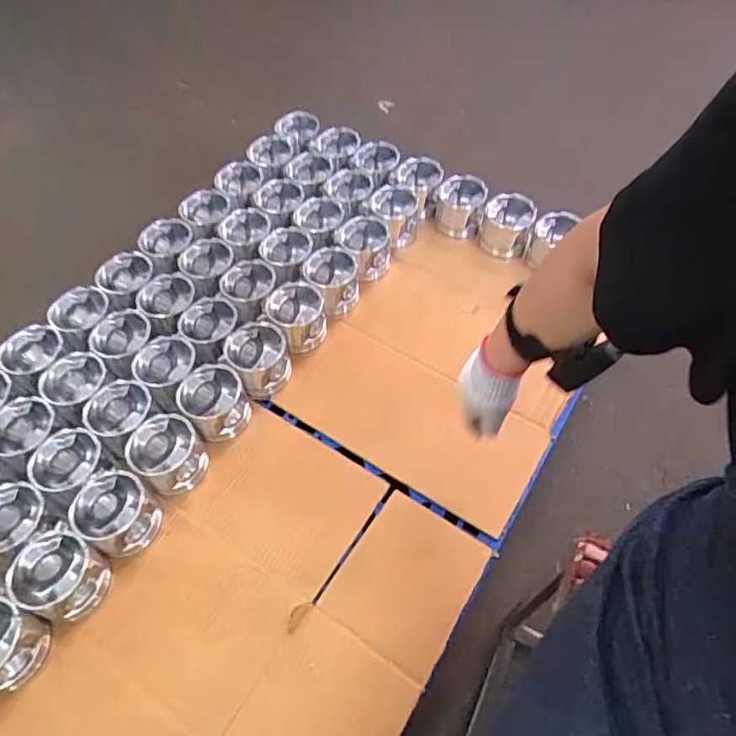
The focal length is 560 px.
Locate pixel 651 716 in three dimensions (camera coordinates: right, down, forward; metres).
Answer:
(0.174, 0.214, 0.345)

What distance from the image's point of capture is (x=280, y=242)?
1033 mm

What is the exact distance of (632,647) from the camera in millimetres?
370

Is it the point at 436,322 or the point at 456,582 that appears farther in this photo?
the point at 436,322

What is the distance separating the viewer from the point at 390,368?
0.96 m

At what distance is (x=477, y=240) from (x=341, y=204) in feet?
0.90

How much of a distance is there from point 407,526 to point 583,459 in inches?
14.43

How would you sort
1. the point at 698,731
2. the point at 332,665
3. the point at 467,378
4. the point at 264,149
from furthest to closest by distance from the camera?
the point at 264,149
the point at 332,665
the point at 467,378
the point at 698,731

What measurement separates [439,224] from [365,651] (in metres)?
0.79

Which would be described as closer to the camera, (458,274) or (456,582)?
(456,582)

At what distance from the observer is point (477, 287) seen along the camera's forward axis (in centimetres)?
104.8

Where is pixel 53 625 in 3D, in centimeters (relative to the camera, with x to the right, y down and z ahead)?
(-40.8, 33.5, 72.9)

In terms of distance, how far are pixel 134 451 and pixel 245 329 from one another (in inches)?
9.88

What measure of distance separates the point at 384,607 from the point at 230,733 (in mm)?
230

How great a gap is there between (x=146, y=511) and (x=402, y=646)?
381 mm

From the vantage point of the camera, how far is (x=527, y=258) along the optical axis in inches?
41.58

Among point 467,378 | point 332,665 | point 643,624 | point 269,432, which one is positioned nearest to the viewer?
point 643,624

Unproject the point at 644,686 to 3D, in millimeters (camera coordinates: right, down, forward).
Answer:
(174, 201, 354)

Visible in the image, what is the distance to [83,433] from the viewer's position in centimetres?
79.9

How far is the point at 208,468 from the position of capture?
851mm

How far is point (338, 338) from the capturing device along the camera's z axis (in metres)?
0.99

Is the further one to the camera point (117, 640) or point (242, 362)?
point (242, 362)

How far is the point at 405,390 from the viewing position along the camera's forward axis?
95.1 centimetres
